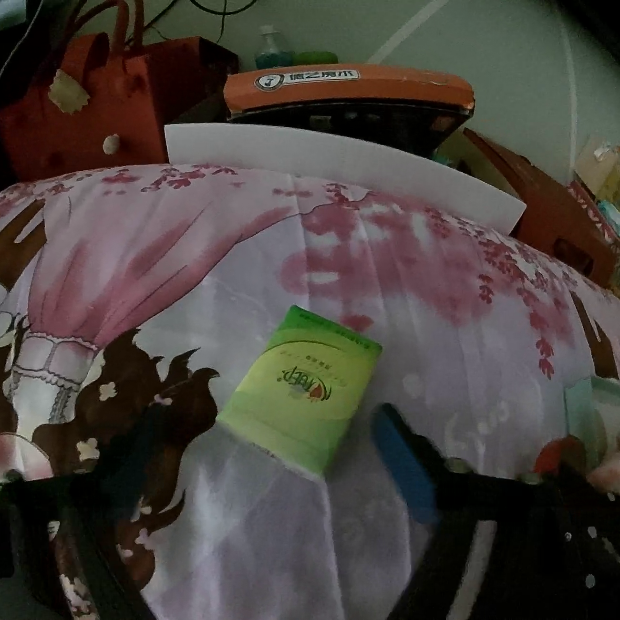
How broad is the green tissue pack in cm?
Close to 4.4 cm.

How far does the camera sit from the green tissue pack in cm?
Its depth is about 10.7 cm.

